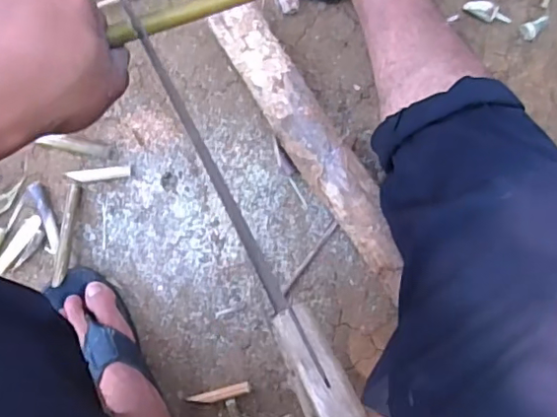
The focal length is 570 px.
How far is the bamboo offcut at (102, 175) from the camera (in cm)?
69.3
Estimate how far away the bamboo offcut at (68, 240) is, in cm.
66.6
